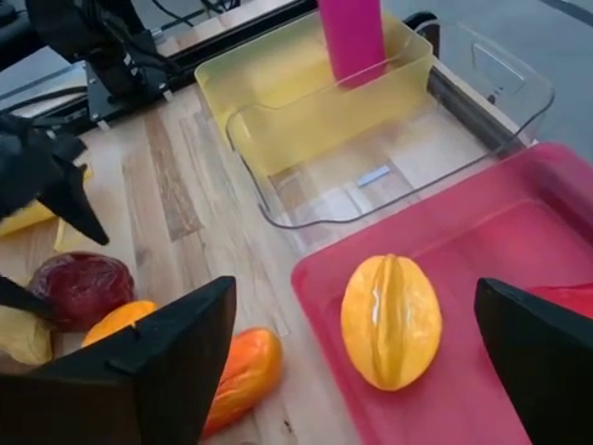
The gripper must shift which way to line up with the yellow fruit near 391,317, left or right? Should be right.
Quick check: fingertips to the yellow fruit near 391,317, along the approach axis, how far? The yellow fruit near 391,317: 15.1 cm.
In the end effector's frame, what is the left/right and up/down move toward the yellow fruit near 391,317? Move the gripper 4.1 cm right and 10.8 cm down.
